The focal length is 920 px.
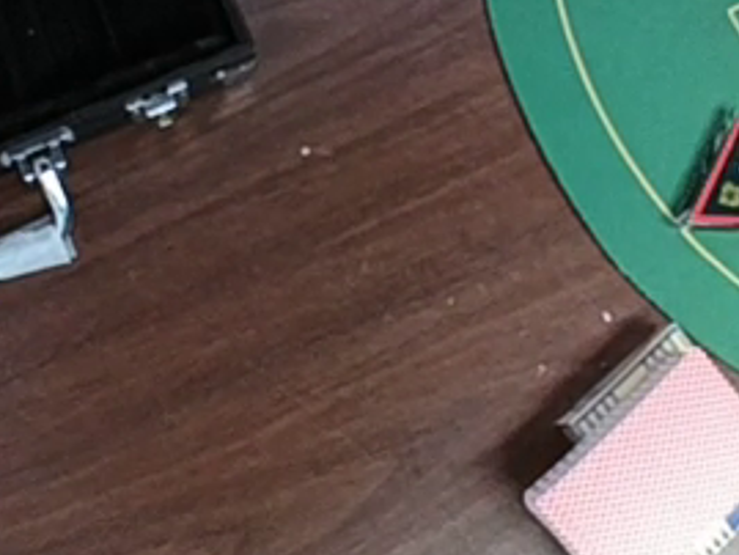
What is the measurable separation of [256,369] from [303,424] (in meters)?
0.030

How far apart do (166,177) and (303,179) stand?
60 millimetres

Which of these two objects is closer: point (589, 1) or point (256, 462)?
point (256, 462)

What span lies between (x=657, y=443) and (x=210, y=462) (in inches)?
7.19

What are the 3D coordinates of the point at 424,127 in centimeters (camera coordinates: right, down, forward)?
(2.5, -6.7, 40.9)

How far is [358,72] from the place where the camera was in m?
0.410

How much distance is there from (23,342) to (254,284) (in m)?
0.102

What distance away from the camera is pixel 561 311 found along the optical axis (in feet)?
1.321

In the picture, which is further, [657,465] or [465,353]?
[465,353]

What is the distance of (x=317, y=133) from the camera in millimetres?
404

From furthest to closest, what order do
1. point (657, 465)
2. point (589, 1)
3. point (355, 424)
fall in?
point (589, 1) > point (355, 424) > point (657, 465)

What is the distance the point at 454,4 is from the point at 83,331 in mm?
226

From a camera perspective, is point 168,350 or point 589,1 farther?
point 589,1

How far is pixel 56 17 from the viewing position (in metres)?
0.380

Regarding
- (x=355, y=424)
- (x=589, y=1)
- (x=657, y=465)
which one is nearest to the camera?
(x=657, y=465)

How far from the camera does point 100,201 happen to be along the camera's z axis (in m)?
0.388

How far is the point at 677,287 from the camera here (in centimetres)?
40.9

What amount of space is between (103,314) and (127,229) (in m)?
0.038

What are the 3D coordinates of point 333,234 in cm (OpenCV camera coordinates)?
(-1.5, -1.8, 39.7)

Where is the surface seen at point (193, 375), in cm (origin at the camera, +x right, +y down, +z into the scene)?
(-7.3, 4.1, 38.1)

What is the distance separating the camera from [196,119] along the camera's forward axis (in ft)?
1.306

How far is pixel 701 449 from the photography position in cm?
36.3

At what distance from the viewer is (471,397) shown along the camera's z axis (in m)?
0.393
